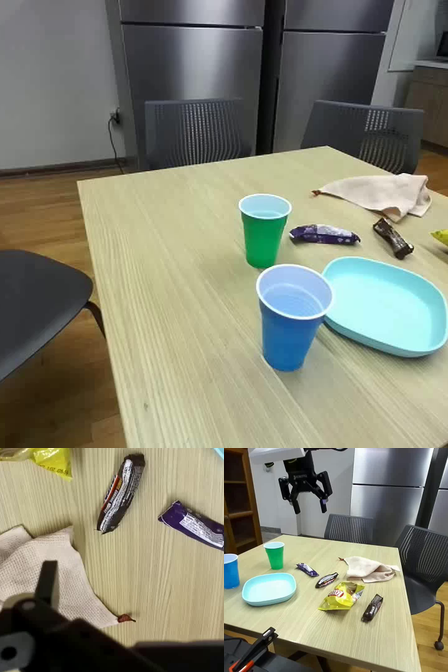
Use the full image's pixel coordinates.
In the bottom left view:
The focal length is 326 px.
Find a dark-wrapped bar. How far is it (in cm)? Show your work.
Location: (120, 494)
Edge pixels: (103, 534), (139, 453)
Span in pixels = √((139 − 103)² + (534 − 453)²) = 89 px
Real span ≈ 12.4 cm
Distance from the camera = focal length × real span / span in pixels = 326 × 12.4 / 89 = 45.4 cm
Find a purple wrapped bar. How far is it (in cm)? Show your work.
Location: (209, 529)
Edge pixels: (203, 543), (213, 520)
Span in pixels = √((213 − 203)² + (543 − 520)²) = 25 px
Real span ≈ 3.7 cm
Distance from the camera = focal length × real span / span in pixels = 326 × 3.7 / 25 = 48.2 cm
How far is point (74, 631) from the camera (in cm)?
9.4
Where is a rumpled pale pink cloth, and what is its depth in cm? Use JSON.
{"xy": [19, 556], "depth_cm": 52.2}
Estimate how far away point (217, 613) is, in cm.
57.1
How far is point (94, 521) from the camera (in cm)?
50.5
